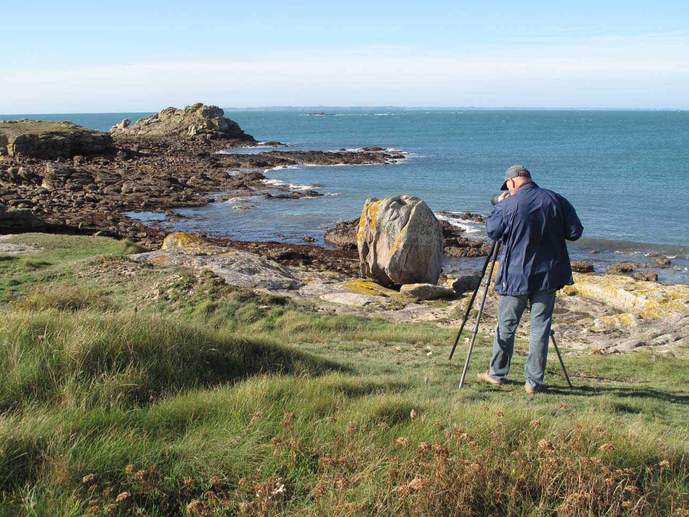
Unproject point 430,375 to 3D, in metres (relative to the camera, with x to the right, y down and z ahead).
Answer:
(1.15, 1.58, 7.00)

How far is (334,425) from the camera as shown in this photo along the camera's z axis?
4.31 m

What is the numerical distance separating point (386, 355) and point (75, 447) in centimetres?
582

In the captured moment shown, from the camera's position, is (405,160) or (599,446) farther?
(405,160)

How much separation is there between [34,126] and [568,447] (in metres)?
68.6

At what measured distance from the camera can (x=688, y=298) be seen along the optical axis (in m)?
12.5

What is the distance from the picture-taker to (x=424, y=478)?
3.44 m

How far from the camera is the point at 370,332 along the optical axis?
10578 mm

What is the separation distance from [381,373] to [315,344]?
98.2 inches

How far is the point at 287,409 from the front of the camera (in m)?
4.53

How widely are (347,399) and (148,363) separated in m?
2.08

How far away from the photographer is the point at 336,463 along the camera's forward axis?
3715 mm

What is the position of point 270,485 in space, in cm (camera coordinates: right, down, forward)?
(-49, 150, 345)

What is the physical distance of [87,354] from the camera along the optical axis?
5094 millimetres

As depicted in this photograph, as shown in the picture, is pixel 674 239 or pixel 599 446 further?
pixel 674 239

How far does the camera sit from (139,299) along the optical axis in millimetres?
11883

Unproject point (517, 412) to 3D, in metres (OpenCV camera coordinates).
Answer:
(1.61, 1.43, 4.84)

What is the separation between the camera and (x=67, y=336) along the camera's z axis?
5.29m

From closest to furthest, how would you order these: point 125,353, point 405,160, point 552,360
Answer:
point 125,353 < point 552,360 < point 405,160

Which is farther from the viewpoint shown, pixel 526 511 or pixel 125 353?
pixel 125 353

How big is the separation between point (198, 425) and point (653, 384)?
6321 millimetres

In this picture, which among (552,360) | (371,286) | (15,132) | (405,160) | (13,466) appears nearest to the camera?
(13,466)

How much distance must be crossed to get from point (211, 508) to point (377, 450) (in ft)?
4.11
